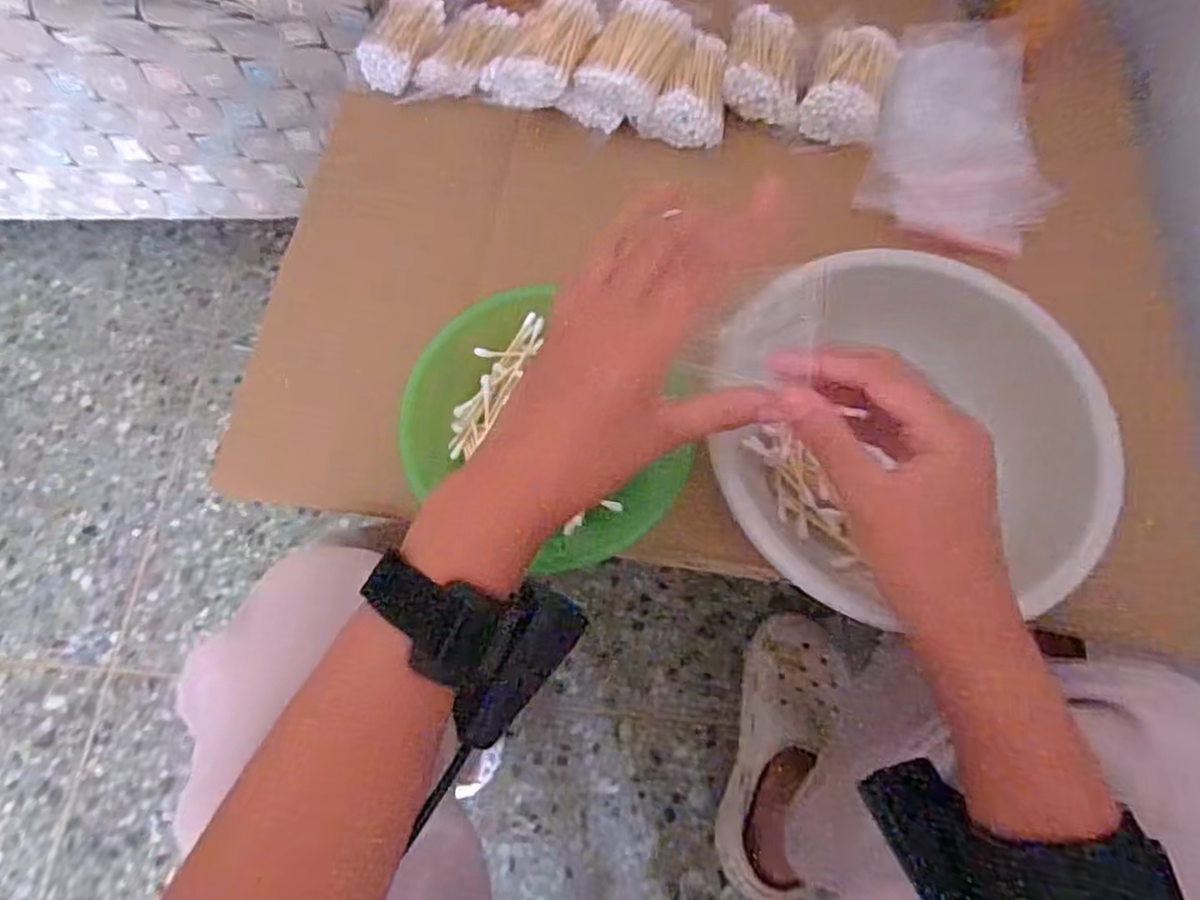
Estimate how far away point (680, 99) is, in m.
0.481
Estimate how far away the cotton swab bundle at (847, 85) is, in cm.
49.1
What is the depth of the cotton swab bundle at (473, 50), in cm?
53.5
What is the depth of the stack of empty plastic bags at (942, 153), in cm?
49.0
